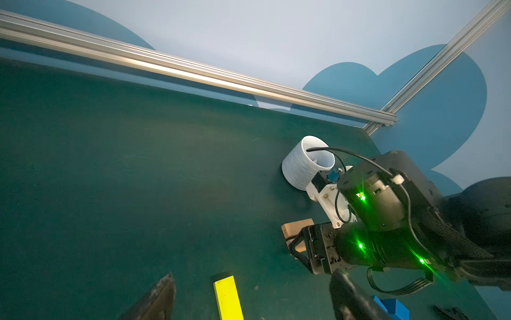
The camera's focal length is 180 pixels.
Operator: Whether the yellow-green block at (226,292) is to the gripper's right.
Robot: no
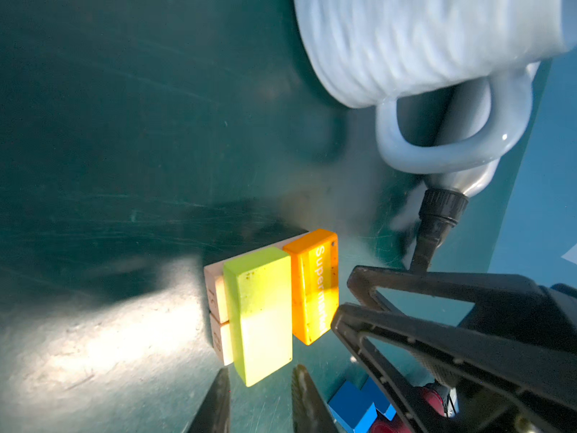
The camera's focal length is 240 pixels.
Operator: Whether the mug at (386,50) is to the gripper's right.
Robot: yes
